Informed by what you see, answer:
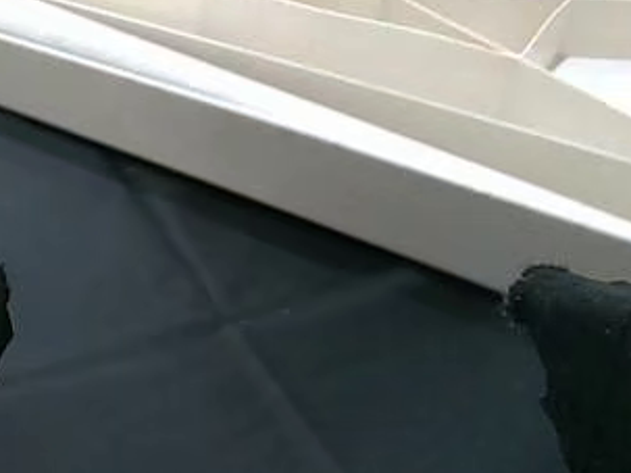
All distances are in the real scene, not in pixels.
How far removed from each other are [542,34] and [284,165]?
7.54 inches

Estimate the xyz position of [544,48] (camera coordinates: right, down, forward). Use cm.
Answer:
(11.1, -9.2, 42.4)

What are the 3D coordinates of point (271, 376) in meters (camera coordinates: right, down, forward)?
(-0.013, 0.039, 0.242)

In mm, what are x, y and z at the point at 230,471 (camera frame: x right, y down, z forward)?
(-21, 58, 212)

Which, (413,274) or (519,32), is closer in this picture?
(413,274)

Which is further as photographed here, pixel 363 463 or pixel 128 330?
pixel 128 330

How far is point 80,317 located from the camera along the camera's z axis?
253 millimetres

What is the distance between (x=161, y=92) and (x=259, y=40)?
101mm

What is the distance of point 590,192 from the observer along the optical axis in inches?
11.51

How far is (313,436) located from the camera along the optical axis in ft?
0.740

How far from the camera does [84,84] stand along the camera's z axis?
1.057ft

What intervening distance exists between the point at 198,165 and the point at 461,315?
4.20 inches

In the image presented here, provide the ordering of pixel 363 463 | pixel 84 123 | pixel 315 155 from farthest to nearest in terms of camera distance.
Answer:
pixel 84 123 → pixel 315 155 → pixel 363 463

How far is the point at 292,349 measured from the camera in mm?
252

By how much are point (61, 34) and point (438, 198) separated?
0.170 metres

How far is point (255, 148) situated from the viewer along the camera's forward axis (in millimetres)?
297

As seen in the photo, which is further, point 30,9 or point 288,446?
point 30,9

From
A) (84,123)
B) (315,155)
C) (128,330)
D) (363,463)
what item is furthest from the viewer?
(84,123)

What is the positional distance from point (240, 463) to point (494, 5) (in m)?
0.308

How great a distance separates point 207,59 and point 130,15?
0.083 metres

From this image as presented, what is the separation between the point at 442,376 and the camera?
0.250 m

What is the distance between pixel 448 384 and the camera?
0.248m

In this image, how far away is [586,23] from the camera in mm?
441
